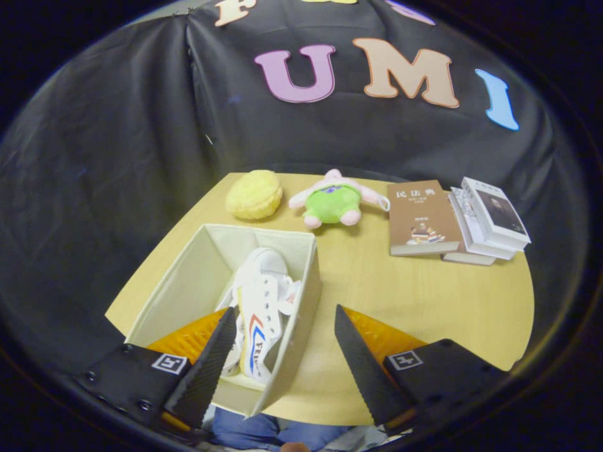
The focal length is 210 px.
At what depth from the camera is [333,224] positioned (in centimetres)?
52.3

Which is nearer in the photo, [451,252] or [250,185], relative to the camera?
[451,252]

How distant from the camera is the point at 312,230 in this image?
20.17 inches

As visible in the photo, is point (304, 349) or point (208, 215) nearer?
point (304, 349)

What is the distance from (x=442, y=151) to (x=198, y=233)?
2.774 feet

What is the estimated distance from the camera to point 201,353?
0.075 m

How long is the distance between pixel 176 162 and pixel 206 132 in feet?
0.763

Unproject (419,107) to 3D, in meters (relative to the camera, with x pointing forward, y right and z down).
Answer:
(0.522, 0.427, -0.489)

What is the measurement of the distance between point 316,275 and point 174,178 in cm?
75.1

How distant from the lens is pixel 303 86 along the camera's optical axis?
1.963 feet

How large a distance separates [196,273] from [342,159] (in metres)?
0.719

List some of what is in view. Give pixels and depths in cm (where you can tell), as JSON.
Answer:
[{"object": "table", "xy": [434, 301], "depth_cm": 32.7}, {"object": "box", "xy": [177, 282], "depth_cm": 25.6}, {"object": "brown book", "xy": [422, 218], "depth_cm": 43.8}, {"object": "white shoe", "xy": [260, 307]}, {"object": "yellow plush ball", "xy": [254, 195], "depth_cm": 50.7}]

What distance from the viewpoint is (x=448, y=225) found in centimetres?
38.8

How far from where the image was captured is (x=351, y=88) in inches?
22.00

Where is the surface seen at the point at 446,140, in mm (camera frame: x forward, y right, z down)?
(566, 550, -375)

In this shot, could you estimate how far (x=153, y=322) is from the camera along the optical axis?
0.648 feet

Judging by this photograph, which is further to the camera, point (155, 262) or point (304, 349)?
point (155, 262)

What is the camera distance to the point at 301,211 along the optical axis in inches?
22.38
